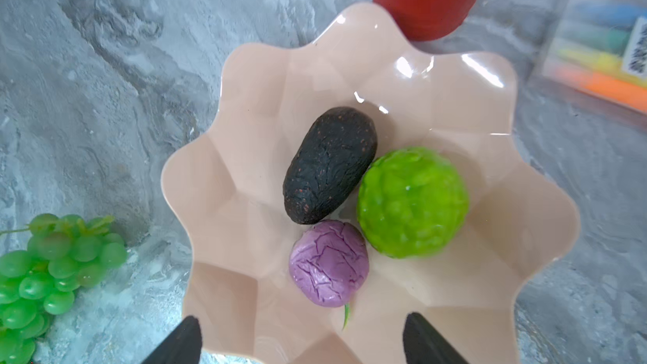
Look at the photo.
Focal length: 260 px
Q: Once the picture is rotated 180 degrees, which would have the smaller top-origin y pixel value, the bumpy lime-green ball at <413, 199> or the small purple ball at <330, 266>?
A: the small purple ball
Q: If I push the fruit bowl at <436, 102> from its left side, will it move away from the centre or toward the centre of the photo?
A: away from the centre
